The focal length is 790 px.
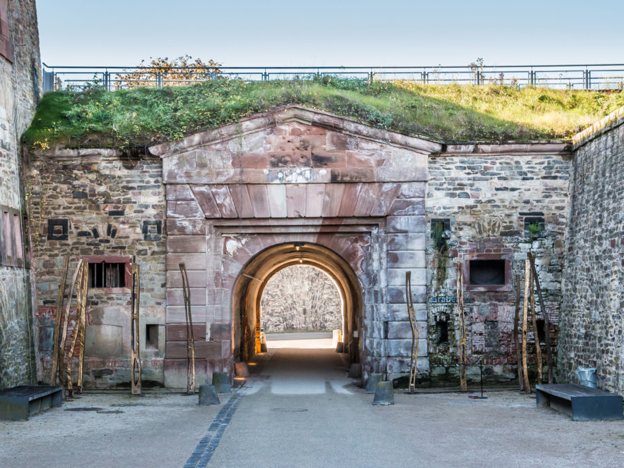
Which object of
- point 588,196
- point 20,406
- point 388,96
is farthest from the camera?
point 388,96

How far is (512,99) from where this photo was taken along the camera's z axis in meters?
18.4

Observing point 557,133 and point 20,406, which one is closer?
point 20,406

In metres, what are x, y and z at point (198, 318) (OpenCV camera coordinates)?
(-2.27, 1.68, 15.78)

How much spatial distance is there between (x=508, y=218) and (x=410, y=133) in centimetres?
261

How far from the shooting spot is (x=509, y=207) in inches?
629

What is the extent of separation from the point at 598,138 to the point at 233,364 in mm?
8373

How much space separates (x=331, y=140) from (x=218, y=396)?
546cm

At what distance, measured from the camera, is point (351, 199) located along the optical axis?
52.0 feet

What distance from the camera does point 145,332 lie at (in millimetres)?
15788

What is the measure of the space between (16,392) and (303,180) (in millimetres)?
6703

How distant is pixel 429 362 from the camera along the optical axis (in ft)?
51.8

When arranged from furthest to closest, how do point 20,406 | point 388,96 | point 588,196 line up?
point 388,96, point 588,196, point 20,406

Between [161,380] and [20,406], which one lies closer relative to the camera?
[20,406]

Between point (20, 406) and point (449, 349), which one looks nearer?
point (20, 406)

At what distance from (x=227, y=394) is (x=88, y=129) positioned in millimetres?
6233

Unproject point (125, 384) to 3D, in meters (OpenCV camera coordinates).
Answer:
(-3.71, 2.97, 15.66)

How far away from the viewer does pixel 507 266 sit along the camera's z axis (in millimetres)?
15876

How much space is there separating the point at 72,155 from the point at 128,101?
254cm

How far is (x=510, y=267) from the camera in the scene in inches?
625

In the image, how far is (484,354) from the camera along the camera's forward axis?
15809 millimetres

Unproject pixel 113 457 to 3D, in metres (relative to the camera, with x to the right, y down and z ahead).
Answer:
(-2.21, 2.49, 8.79)

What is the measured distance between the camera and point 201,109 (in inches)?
662
